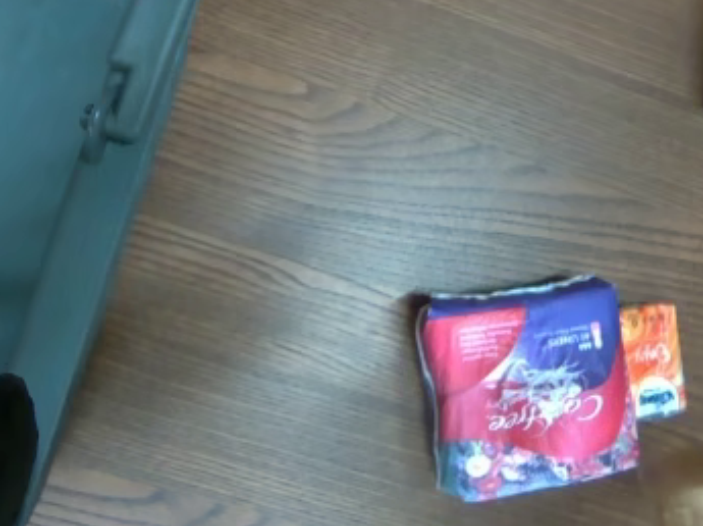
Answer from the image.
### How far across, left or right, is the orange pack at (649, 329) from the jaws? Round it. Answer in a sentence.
The lateral move that lines the hand up with the orange pack at (649, 329) is 0.19 m right.

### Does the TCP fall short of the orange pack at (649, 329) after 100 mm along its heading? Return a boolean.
True

